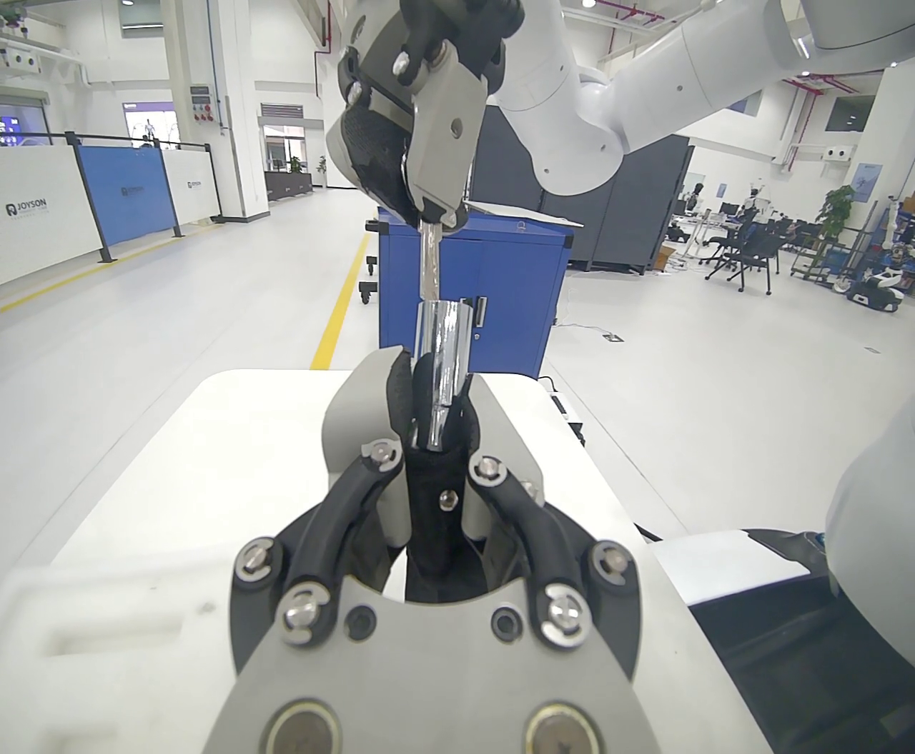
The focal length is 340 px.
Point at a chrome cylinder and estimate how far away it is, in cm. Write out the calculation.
Location: (443, 323)
Edges: (432, 450), (446, 300)
Apparent span = √((446 − 432)² + (450 − 300)²) = 151 px
Physical span ≈ 4.9 cm
Depth = focal length × physical span ÷ apparent span = 340 × 4.9 ÷ 151 = 11.0 cm
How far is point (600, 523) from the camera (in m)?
0.38
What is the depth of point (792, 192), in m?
5.37
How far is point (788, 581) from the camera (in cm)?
55.4
